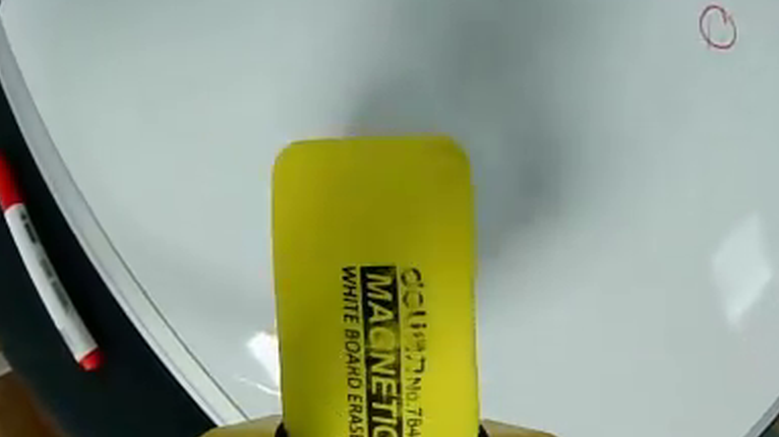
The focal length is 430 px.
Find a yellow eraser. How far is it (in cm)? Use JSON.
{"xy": [375, 230], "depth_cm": 9.0}
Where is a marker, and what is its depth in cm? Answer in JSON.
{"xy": [35, 259], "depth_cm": 18.5}
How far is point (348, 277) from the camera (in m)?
0.09
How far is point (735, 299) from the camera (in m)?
0.19
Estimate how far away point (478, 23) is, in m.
0.17
